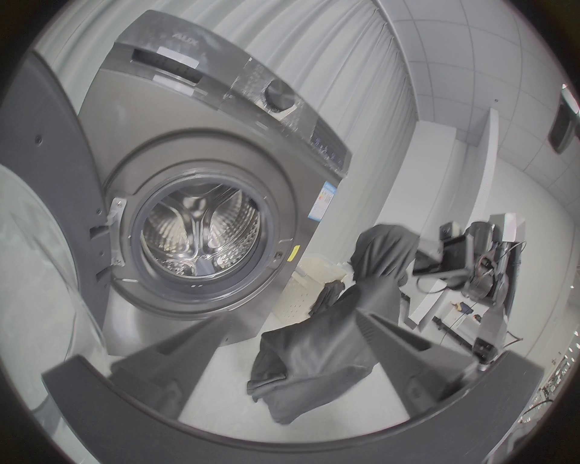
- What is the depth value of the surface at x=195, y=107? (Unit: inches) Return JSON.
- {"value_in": 6.9}
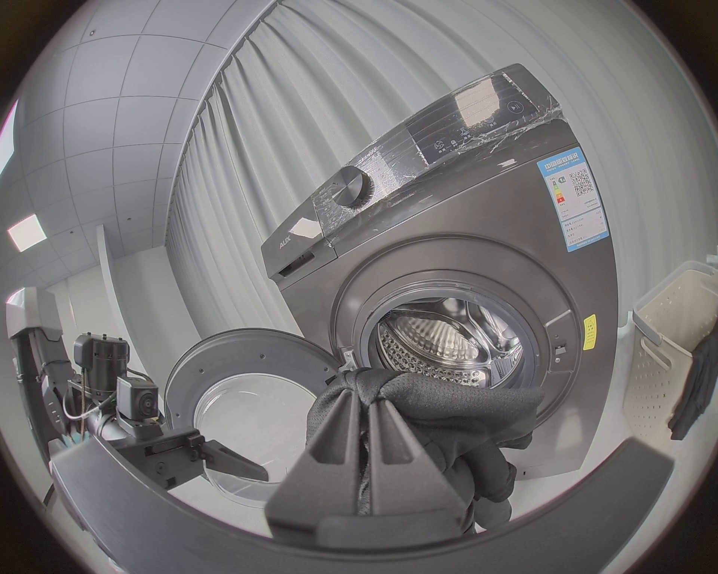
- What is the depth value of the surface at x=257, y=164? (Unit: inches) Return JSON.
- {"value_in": 39.9}
